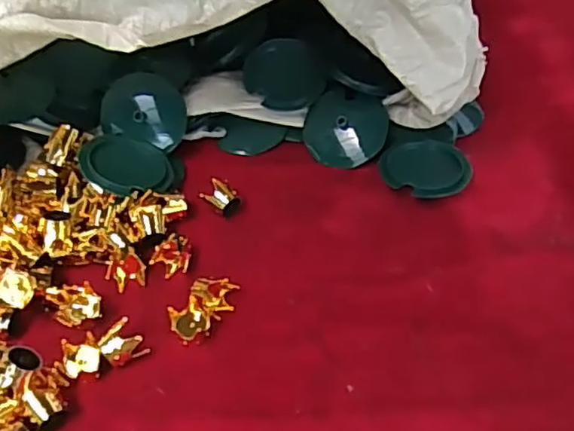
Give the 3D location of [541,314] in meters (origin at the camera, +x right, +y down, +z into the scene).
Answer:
(0.174, 0.068, 0.412)

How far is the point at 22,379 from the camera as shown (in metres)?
0.37

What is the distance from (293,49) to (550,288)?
30.5 centimetres

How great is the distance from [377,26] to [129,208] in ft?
0.81

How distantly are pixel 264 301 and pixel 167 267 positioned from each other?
8.4cm

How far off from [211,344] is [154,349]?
0.04 meters

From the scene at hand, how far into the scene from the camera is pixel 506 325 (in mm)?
407

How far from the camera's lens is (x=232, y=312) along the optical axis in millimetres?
426

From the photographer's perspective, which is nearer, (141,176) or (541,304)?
(541,304)

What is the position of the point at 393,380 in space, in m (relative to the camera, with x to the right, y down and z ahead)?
(0.069, 0.106, 0.388)

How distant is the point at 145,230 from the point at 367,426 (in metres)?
0.22

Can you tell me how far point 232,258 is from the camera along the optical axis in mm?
457

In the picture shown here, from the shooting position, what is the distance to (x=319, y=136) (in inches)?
21.66

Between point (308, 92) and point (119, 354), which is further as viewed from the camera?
point (308, 92)

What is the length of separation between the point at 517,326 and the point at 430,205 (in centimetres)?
12.3

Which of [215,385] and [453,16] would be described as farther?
[453,16]

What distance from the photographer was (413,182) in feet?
1.62

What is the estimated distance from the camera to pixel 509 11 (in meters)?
0.71

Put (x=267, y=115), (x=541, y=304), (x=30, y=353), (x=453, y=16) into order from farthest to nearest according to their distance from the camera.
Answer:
(x=267, y=115), (x=453, y=16), (x=541, y=304), (x=30, y=353)

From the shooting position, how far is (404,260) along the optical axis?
1.475 feet

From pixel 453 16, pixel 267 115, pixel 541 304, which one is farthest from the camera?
pixel 267 115

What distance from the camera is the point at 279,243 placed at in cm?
46.5

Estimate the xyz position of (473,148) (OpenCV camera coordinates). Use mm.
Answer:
(169, -61, 548)
